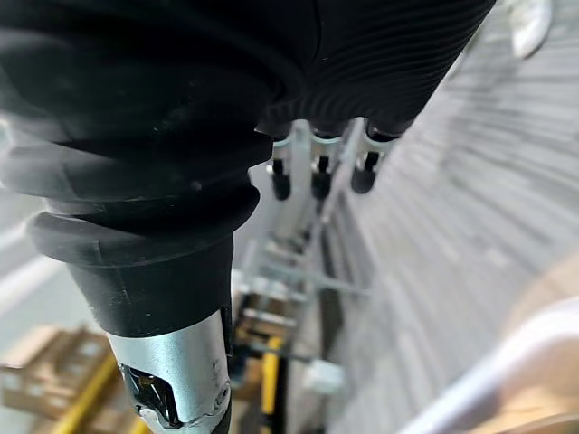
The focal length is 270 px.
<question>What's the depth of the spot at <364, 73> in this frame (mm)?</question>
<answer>Around 69 mm</answer>
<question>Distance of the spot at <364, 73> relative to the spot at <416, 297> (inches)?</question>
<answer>Around 42.1 in</answer>
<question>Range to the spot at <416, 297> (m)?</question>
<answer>Around 0.988 m</answer>
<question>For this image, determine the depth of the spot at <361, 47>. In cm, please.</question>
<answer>Around 6.0 cm</answer>
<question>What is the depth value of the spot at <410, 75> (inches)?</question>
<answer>Around 2.8 in</answer>
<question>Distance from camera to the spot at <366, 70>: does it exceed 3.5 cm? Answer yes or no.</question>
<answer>Yes</answer>
